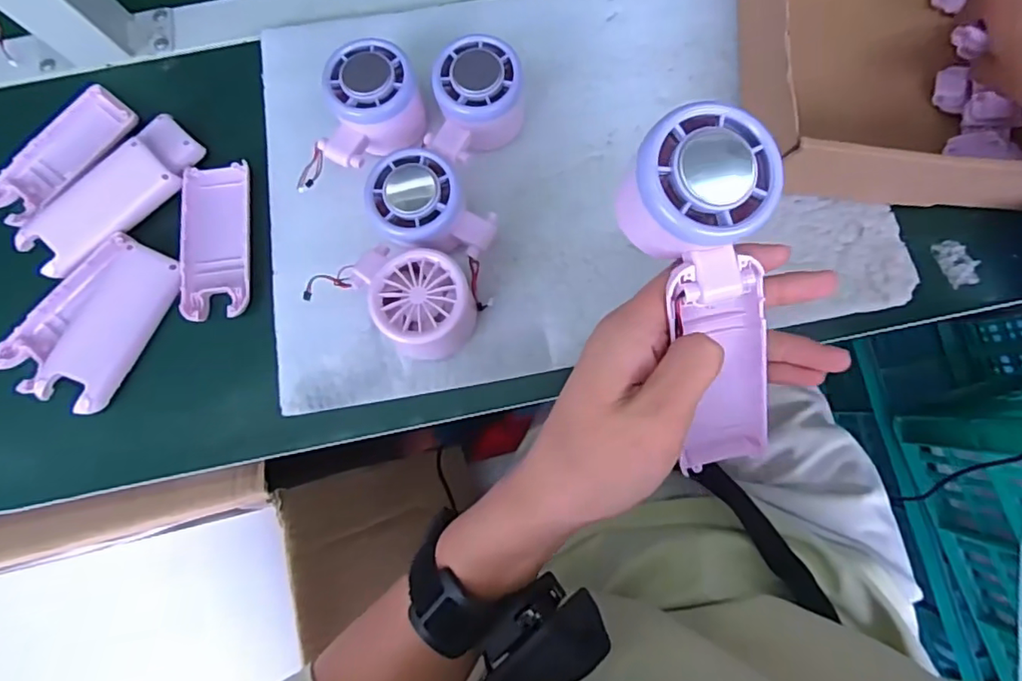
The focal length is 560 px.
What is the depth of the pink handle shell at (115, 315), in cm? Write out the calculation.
Endpoints: (170, 258), (73, 412)
Physical size ≈ 11.4 cm
Size in the image = √((170 - 73)² + (412 - 258)²) = 182 px
Distance = focal length × physical size / size in the image = 560 × 11.4 / 182 = 35.1 cm
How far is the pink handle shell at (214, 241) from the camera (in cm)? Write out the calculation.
Endpoints: (229, 165), (229, 318)
Physical size ≈ 10.0 cm
Size in the image = 318 - 165 = 153 px
Distance = focal length × physical size / size in the image = 560 × 10.0 / 153 = 36.6 cm
